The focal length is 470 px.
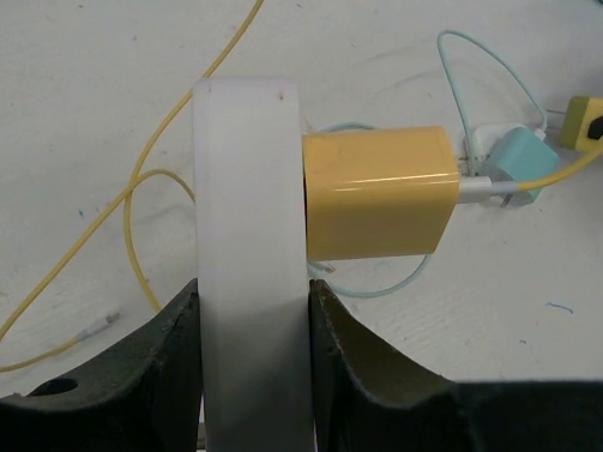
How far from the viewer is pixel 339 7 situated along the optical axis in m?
0.379

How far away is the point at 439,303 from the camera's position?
354 mm

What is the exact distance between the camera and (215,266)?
0.402ft

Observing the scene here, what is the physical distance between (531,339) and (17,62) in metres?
0.429

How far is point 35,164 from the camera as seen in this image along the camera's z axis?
11.99 inches

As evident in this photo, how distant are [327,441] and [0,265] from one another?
0.904ft

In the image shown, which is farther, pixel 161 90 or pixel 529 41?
pixel 529 41

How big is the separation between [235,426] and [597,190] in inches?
15.76

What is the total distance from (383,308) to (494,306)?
0.299ft

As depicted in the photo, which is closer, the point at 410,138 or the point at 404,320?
the point at 410,138

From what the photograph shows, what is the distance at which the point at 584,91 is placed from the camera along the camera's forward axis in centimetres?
42.1

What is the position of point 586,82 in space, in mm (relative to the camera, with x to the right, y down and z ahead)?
(259, -131, 424)

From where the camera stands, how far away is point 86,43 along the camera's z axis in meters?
0.326

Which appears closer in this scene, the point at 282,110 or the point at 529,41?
the point at 282,110

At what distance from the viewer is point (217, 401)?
125mm

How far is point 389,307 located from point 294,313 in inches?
9.14

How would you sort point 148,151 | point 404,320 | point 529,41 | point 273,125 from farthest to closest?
point 529,41 → point 404,320 → point 148,151 → point 273,125

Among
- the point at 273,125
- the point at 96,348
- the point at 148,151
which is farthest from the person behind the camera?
the point at 148,151

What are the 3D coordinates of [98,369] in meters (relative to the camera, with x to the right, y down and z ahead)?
(-0.035, 0.025, 0.080)

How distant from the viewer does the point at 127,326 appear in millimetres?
302

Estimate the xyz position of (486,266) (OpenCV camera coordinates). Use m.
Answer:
(0.143, 0.032, 0.368)

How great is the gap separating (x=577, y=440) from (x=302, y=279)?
95 millimetres

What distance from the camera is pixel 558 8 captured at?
43.1 cm
